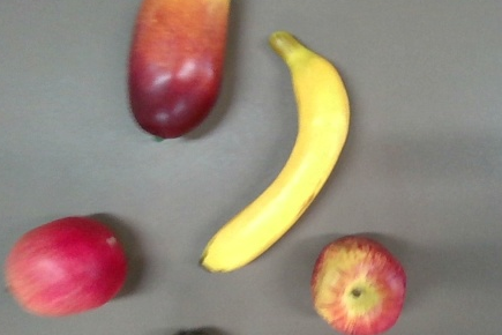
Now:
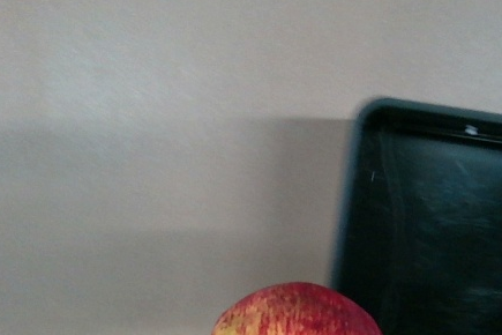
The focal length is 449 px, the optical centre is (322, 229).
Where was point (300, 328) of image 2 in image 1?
moved
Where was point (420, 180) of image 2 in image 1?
out of view
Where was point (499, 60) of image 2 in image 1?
out of view
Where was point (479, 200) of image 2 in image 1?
out of view
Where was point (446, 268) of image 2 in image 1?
out of view
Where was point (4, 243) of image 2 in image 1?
out of view
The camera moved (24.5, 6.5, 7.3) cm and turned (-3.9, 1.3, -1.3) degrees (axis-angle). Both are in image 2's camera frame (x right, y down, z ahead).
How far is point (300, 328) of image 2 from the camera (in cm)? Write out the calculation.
In image 1: it moved, so can't triangulate
Estimated depth ≈ 13.7 cm
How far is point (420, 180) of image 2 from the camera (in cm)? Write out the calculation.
In image 1: out of view, so can't triangulate
Estimated depth ≈ 30.5 cm
